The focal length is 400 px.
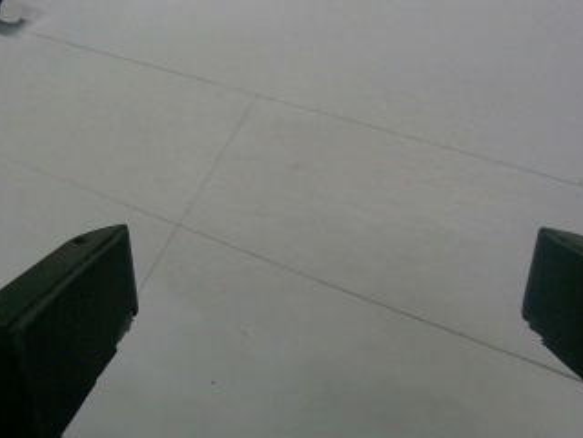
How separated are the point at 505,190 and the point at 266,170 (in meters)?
0.120

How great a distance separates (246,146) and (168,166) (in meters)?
0.044

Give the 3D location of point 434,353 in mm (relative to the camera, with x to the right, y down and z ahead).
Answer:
(59, 55, 164)

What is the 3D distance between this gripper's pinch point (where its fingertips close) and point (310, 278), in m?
0.073

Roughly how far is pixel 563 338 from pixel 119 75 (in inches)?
10.41

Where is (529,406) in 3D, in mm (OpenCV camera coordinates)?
(92, 72, 152)

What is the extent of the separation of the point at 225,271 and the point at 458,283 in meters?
0.106

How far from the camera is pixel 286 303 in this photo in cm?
17.8

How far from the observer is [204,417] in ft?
0.523

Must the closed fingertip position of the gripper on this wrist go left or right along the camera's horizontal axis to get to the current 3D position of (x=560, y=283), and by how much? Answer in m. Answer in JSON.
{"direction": "right", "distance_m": 0.046}

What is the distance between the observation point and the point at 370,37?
24.9 cm

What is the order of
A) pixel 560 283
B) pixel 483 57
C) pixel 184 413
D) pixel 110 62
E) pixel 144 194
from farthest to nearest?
1. pixel 110 62
2. pixel 483 57
3. pixel 144 194
4. pixel 184 413
5. pixel 560 283

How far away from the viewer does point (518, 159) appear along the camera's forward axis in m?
0.202

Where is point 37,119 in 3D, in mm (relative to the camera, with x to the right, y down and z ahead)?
(-155, -61, 239)

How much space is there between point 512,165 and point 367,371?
0.127 meters

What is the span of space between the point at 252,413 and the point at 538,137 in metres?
0.195

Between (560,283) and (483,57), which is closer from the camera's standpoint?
(560,283)

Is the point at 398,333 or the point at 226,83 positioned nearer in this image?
the point at 398,333

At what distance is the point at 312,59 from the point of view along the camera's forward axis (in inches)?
9.62

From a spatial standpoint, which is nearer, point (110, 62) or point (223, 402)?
point (223, 402)

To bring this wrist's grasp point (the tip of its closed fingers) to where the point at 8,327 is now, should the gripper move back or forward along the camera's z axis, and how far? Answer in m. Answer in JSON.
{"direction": "back", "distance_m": 0.059}

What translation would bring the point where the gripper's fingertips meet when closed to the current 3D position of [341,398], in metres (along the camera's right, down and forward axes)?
(0.011, 0.066, 0.046)

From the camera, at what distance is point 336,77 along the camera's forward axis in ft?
0.775

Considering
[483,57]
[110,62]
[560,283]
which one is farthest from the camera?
[110,62]

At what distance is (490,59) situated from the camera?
0.767ft

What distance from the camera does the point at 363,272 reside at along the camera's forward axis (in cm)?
18.1

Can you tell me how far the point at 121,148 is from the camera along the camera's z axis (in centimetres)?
22.4
